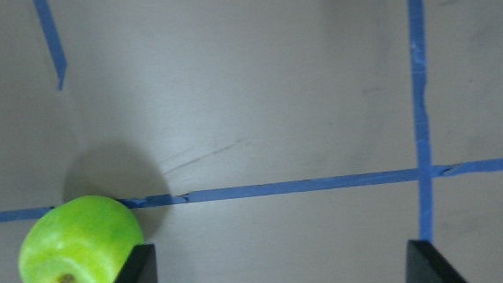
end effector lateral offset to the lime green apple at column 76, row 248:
4.9 inches to the left.
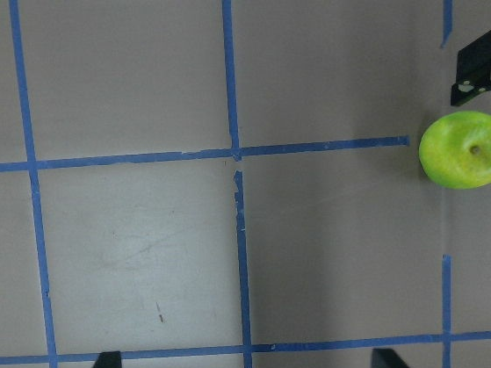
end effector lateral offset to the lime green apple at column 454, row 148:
8.8 inches to the right.
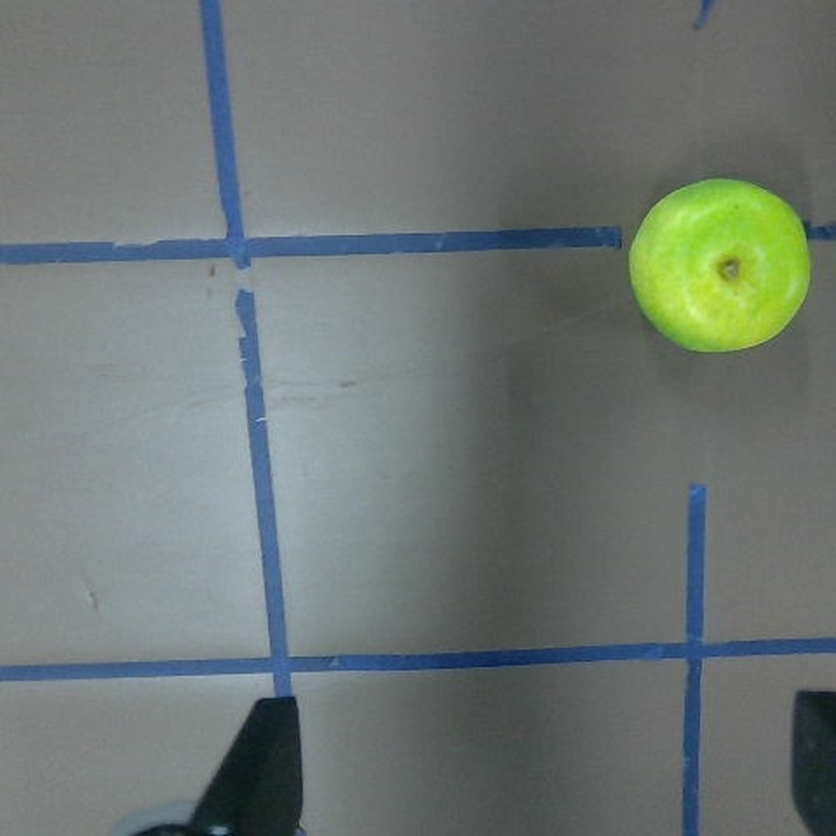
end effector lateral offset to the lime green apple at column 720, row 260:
3.6 inches to the right.
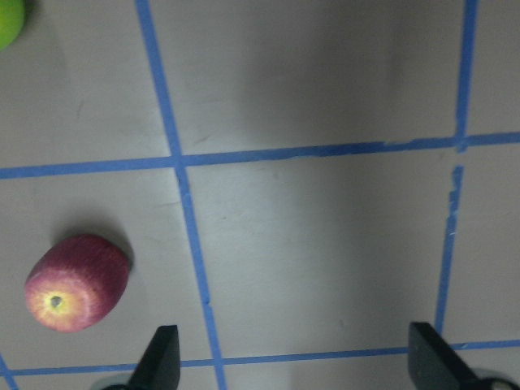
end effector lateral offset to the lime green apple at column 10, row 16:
7.1 inches to the left.
